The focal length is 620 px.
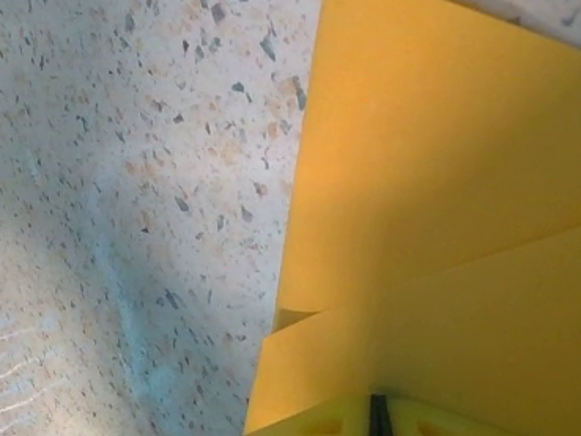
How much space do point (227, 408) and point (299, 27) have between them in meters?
0.085

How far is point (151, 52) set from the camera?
114mm

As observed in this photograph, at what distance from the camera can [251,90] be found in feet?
0.312

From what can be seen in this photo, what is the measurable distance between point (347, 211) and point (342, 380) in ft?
0.096

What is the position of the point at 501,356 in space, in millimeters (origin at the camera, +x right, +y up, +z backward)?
(26, -17, -73)

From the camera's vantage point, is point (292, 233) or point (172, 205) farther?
point (172, 205)

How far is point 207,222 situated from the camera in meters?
0.118

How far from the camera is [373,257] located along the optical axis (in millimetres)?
85

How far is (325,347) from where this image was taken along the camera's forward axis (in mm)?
99

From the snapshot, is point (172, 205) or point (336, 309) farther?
point (172, 205)

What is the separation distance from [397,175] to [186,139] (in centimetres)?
5.0

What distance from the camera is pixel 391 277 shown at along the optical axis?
83 millimetres

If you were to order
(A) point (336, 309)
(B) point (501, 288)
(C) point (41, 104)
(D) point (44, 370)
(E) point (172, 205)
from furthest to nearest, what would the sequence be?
(D) point (44, 370) > (C) point (41, 104) > (E) point (172, 205) > (A) point (336, 309) > (B) point (501, 288)

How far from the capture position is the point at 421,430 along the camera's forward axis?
0.076 m

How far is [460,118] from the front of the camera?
66 mm

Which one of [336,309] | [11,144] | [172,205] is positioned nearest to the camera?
[336,309]

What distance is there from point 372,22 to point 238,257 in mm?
55

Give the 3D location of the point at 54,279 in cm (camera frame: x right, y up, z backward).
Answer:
(-7.2, -1.9, -20.1)

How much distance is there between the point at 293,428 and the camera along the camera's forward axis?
7.9cm

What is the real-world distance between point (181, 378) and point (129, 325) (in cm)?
2.4

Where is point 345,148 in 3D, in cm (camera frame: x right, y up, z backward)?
(0.7, 0.9, -8.1)

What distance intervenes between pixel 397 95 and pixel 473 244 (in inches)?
0.78

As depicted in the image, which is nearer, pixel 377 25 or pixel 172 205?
pixel 377 25
